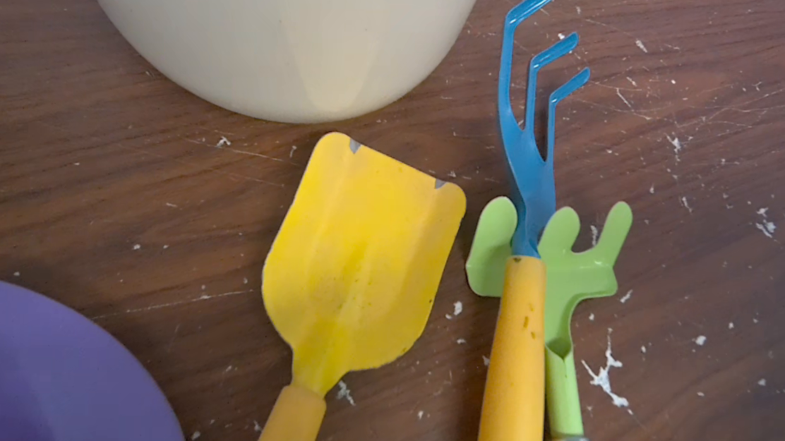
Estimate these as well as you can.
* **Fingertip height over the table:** 10.0 centimetres
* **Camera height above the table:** 20.4 centimetres
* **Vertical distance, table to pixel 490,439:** 2.0 centimetres
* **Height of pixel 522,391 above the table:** 2.6 centimetres
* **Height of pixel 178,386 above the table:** 0.0 centimetres
